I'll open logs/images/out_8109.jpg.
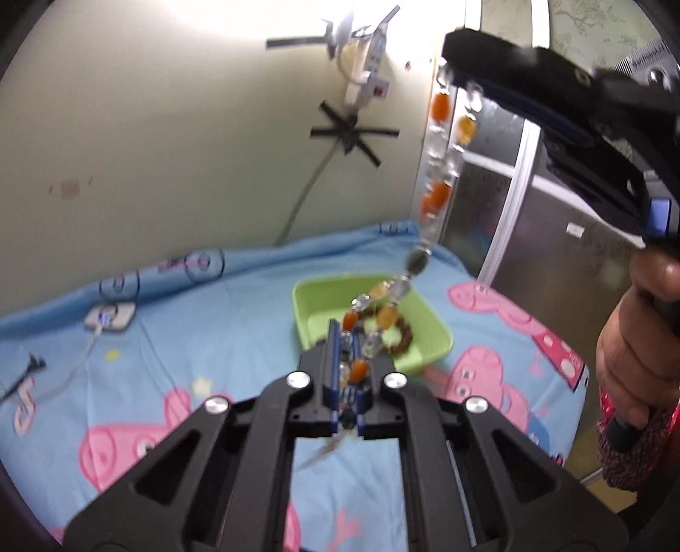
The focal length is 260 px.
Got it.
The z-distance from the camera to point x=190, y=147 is 0.31 metres.
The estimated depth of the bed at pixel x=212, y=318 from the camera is 0.34 metres.
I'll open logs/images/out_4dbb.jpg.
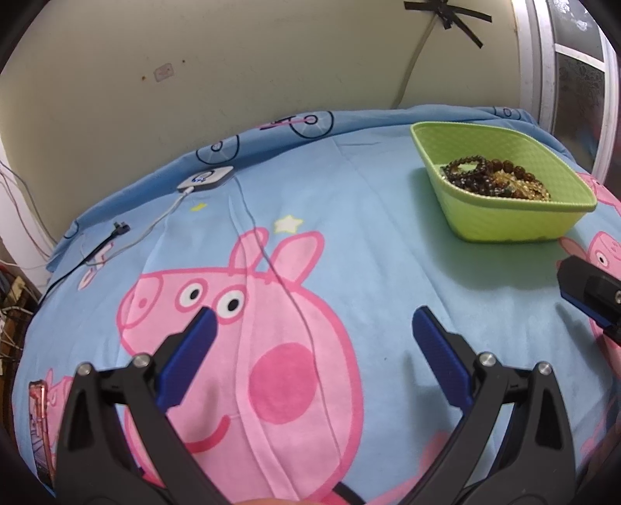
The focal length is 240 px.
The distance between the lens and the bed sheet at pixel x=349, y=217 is 0.21 metres.
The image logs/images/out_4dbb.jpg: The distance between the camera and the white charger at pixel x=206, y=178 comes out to 0.33 metres.
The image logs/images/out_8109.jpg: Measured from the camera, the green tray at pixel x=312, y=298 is 0.37 metres away.
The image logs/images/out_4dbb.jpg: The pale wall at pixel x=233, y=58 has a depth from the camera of 0.27 metres.
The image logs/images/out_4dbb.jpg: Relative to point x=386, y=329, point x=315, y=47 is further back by 0.15 metres.
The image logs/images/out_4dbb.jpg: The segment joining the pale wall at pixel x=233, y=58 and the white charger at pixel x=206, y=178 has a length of 0.20 metres.
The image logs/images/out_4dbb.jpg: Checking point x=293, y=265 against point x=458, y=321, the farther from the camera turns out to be point x=293, y=265.
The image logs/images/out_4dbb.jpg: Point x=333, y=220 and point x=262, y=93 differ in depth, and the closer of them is point x=333, y=220.
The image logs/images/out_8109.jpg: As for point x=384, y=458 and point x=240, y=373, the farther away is point x=240, y=373.
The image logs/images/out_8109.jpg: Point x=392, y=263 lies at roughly 0.54 metres from the camera.
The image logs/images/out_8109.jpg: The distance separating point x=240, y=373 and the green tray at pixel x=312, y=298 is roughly 0.15 metres.
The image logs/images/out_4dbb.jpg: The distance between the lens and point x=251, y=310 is 0.16 metres.
